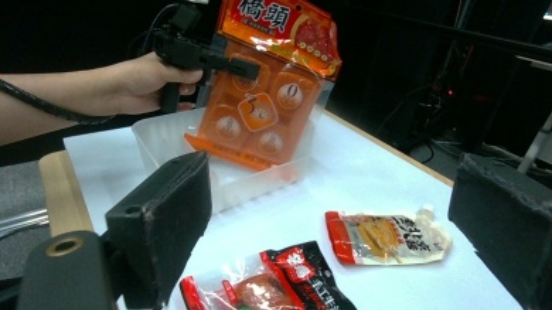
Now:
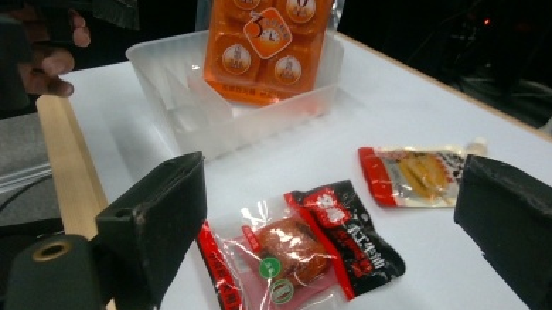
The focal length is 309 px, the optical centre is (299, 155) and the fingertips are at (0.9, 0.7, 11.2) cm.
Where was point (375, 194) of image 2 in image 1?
[337, 253]
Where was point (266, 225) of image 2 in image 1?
[243, 280]
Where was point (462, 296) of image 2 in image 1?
out of view
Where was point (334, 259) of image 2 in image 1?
out of view
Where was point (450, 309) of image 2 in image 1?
out of view
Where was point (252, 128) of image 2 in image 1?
[235, 192]
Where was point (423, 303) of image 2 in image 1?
out of view
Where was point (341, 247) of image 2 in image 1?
[305, 300]
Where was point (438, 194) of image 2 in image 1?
[390, 254]
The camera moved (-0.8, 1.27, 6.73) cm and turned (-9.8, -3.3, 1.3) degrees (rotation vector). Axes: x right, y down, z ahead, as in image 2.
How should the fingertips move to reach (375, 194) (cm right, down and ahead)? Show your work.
Same point in image 1: (337, 253)
Lens distortion: small
With the camera's turn undone = (337, 253) rotated by (9.8, 3.3, -1.3) degrees = (355, 197)
Parallax in x = 355 - 375 = -20 px
Pixels from centre = 355 - 299 = 56 px
Depth = (focal length * move right - pixels from centre * move ahead) / parallax = (309 * (-0.8) - 56 * 6.73) / (-20) = (-247.2 - 376.88) / (-20) = -624.08 / (-20) = 31.2 cm
Right of the camera = (x - centre x) * depth / focal length = (375 - 299) * 31.2 / 309 = 7.7 cm
Down from the camera = (y - centre y) * depth / focal length = (194 - 155) * 31.2 / 309 = 3.9 cm
Offset = (right, down, depth) - fingertips = (7.7, 3.9, 31.2) - (0.9, 0.7, 11.2) = (6.8, 3.2, 20.0) cm
Between the fingers? no
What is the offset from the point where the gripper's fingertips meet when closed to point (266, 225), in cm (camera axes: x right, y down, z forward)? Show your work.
Same point in image 1: (243, 280)
Lens distortion: small
With the camera's turn undone = (243, 280) rotated by (9.8, 3.3, -1.3) degrees = (266, 222)
Parallax in y = 222 - 225 = -3 px, too small to triangulate
Depth by eye ≈ 26.7 cm
Right of the camera = (x - centre x) * depth / focal length = (266 - 299) * 26.7 / 309 = -2.9 cm
Down from the camera = (y - centre y) * depth / focal length = (225 - 155) * 26.7 / 309 = 6.0 cm
Offset = (right, down, depth) - fingertips = (-2.9, 6.0, 26.7) - (0.9, 0.7, 11.2) = (-3.8, 5.3, 15.5) cm
Between the fingers? no
